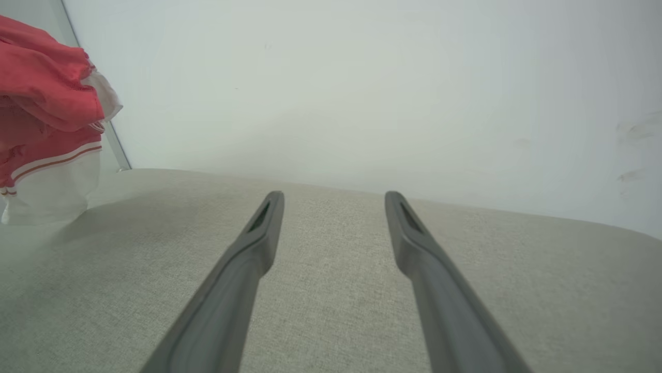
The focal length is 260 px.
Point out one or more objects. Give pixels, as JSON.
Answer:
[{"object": "garment", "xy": [47, 114]}]

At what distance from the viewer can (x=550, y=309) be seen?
23.7 centimetres

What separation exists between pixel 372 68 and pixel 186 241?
1.511 ft

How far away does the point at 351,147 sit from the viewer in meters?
0.61

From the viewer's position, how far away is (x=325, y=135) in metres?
0.62

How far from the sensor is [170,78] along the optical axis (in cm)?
68.4

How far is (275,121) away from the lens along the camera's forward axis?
64.0 centimetres

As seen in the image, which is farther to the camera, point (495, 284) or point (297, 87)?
point (297, 87)

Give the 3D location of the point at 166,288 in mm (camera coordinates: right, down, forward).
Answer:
(-178, 114, 269)

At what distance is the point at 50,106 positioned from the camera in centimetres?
22.5

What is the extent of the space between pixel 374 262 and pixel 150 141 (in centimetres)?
86.2

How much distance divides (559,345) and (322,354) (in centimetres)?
20.4

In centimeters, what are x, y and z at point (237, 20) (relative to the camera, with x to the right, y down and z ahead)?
(-21.0, -36.8, 56.2)

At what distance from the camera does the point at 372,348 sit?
0.691 ft

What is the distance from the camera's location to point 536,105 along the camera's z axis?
0.46 meters

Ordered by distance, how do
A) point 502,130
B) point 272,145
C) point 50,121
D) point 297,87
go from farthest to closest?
1. point 272,145
2. point 297,87
3. point 502,130
4. point 50,121

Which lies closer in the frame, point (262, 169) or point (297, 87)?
point (297, 87)

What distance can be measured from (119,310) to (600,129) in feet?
2.56
